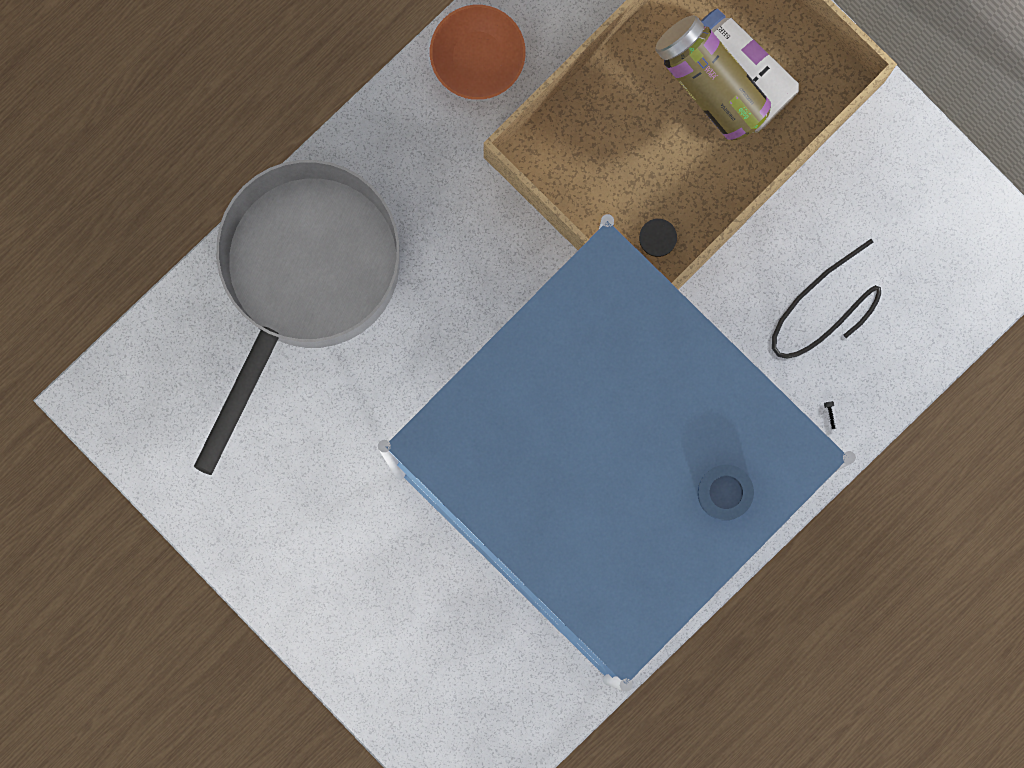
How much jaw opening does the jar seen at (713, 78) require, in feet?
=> Approx. 0.2 ft.
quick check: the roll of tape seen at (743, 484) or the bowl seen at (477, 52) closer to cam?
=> The roll of tape.
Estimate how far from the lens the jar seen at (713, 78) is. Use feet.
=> Approx. 12.7 ft.
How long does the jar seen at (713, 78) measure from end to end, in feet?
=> Approx. 0.5 ft.
